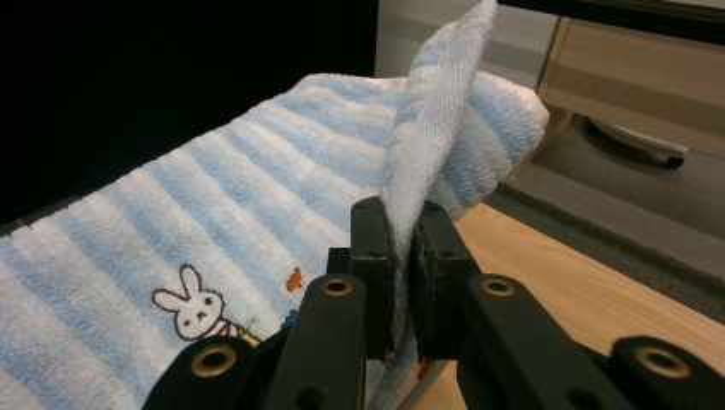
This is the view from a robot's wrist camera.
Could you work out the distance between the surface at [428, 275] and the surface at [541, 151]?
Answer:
166.8 centimeters
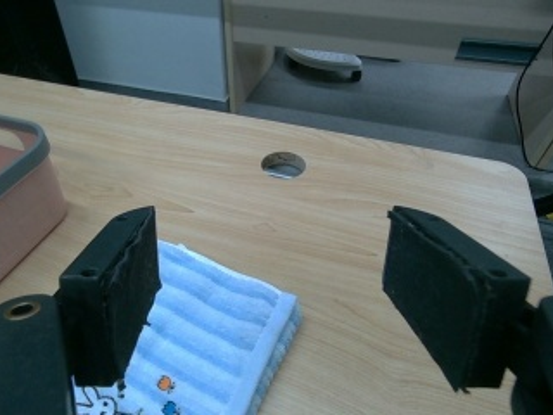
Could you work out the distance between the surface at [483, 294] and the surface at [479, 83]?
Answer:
206.1 centimeters
